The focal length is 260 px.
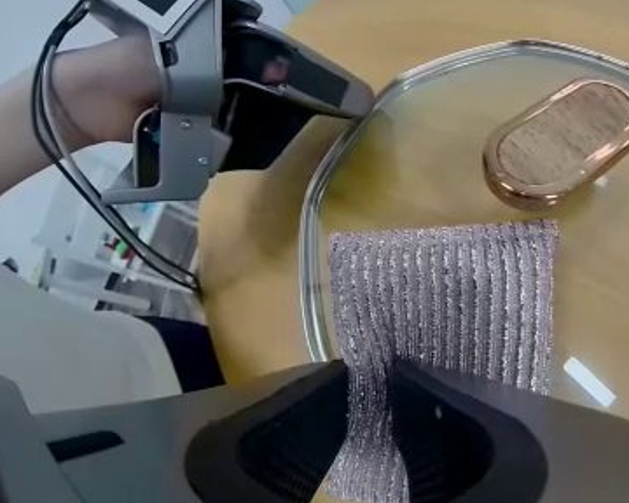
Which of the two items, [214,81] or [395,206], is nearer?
[214,81]

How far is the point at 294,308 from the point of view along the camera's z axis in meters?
0.191

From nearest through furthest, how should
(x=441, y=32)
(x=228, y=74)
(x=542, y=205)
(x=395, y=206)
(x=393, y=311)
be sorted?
(x=542, y=205), (x=393, y=311), (x=228, y=74), (x=395, y=206), (x=441, y=32)

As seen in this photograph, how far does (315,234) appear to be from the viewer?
0.197 metres

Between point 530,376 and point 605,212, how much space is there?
0.346ft

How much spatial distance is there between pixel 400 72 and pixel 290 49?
129 mm

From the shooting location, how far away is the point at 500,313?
8.5 cm

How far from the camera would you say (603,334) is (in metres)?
0.081

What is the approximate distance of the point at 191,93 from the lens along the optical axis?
115 millimetres

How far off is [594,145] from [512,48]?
17.8 centimetres

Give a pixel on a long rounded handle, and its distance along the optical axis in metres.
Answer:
[561,140], 0.059 metres

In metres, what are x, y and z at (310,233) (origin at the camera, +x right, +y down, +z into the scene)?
(-0.003, -0.014, 0.197)

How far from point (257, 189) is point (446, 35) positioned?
242 millimetres

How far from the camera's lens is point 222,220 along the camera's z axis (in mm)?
268

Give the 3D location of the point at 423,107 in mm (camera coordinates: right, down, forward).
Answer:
(82, -114, 176)

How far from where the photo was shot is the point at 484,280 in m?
0.089

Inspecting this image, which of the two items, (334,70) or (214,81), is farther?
(334,70)

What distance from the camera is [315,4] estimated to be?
36.4 centimetres

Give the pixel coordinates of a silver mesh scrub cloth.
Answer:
(449, 299)
